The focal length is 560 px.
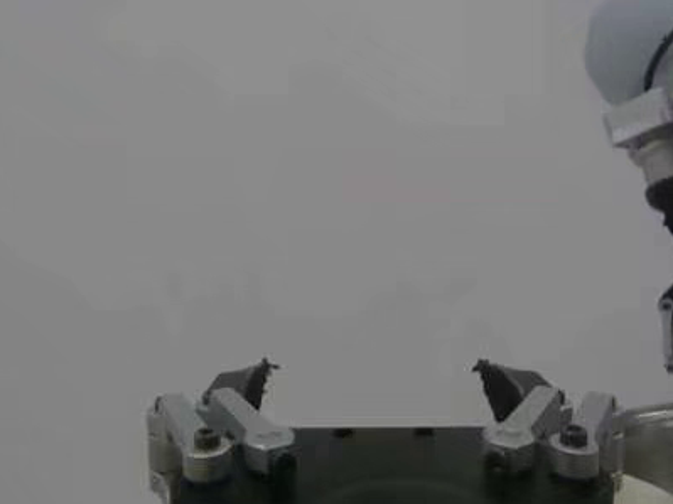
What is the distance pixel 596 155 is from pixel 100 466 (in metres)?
0.740

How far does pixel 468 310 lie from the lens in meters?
0.692

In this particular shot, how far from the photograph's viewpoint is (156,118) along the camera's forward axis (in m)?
0.674

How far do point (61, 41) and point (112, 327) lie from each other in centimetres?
35.0

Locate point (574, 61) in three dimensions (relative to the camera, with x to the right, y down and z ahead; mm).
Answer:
(331, -264, 759)

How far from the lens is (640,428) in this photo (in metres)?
0.453

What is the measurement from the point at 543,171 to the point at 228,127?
0.416 meters

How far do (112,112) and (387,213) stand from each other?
0.356 m

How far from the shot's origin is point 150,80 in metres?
0.677

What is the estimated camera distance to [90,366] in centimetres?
64.5

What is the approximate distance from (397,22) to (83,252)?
48.8cm

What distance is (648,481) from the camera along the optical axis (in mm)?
444

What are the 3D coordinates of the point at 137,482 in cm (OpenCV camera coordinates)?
(-22.7, 26.3, 63.6)

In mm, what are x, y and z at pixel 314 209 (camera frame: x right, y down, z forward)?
(-27, -52, 688)

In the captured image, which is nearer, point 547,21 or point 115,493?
point 115,493

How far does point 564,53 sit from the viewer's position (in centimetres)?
75.9

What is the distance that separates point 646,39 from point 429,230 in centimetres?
37.9

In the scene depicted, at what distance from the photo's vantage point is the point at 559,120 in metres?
0.748

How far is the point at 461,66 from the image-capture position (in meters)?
0.732
